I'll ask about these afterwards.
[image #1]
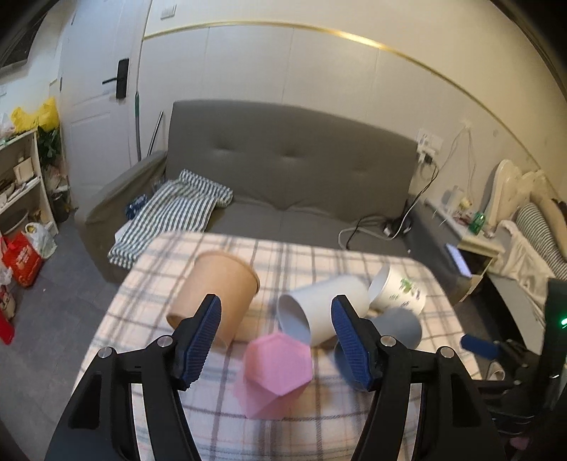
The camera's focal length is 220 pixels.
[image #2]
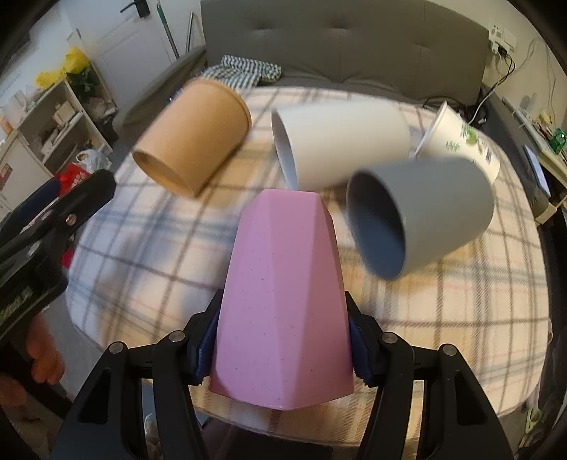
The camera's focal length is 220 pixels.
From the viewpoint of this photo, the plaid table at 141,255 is 17.2 centimetres away.
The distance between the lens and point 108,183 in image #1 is 112.6 centimetres.
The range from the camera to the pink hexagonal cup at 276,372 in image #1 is 13.2 centimetres.
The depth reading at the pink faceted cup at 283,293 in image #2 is 8.2 centimetres.
